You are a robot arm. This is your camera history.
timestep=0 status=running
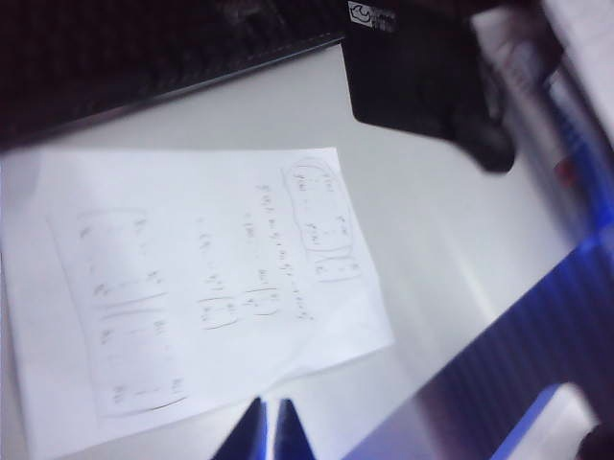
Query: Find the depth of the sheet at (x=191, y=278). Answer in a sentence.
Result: Along the camera's viewing axis, the sheet at (x=191, y=278) is 34.3 cm out.
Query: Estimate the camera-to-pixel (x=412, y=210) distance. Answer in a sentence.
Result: From where the picture was taken, pixel (x=412, y=210) is about 48.8 cm away.
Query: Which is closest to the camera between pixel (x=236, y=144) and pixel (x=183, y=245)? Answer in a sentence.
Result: Measured from the camera, the closer of pixel (x=236, y=144) and pixel (x=183, y=245) is pixel (x=183, y=245).
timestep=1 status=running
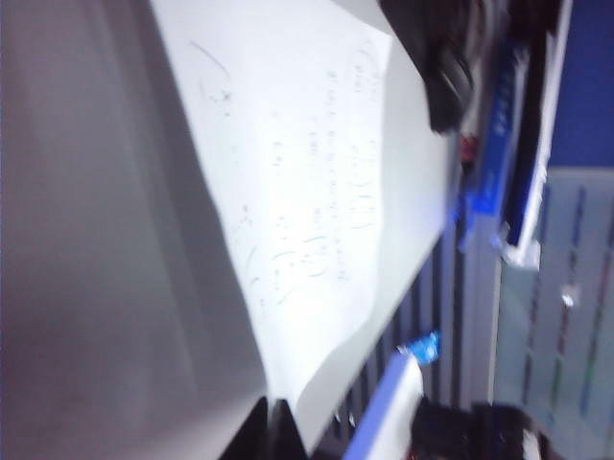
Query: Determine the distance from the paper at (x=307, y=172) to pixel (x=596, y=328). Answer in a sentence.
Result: A straight line from the paper at (x=307, y=172) to pixel (x=596, y=328) would be 86.3 cm long.
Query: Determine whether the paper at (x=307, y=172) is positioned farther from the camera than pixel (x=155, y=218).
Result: Yes
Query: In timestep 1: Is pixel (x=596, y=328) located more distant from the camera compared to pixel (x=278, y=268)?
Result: Yes
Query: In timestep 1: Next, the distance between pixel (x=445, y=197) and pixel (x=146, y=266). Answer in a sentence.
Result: The distance of pixel (x=445, y=197) from pixel (x=146, y=266) is about 53.4 cm.
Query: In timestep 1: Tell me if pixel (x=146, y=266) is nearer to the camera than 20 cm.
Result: Yes
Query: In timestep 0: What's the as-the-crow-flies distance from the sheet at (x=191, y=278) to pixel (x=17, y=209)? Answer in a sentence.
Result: A string stretched from the sheet at (x=191, y=278) to pixel (x=17, y=209) would measure 12.7 cm.
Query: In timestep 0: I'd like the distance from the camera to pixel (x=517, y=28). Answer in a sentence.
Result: Pixel (x=517, y=28) has a depth from the camera of 63.0 cm.
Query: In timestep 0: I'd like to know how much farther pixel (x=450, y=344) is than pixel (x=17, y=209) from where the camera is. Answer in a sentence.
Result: Relative to the camera, pixel (x=450, y=344) is deeper than pixel (x=17, y=209) by 14.2 cm.
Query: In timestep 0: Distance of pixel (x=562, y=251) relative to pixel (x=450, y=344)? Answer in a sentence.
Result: Pixel (x=450, y=344) and pixel (x=562, y=251) sit about 26.3 cm from each other.
